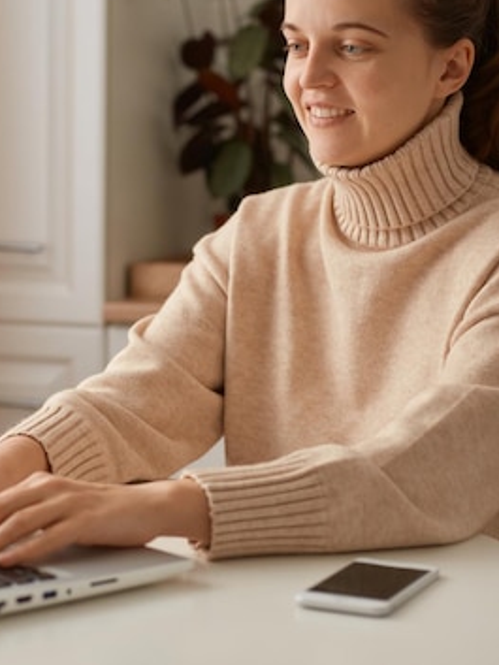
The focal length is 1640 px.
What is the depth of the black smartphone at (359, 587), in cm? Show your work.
Edge pixels: (297, 602), (438, 573)
Real size parallel to the image plane ~ 9.9 cm
Apparent size = sqrt((438 - 297)**2 + (602 - 573)**2) = 144 px
Depth = focal length * real size / apparent size = 1640 * 9.9 / 144 = 112.8 cm
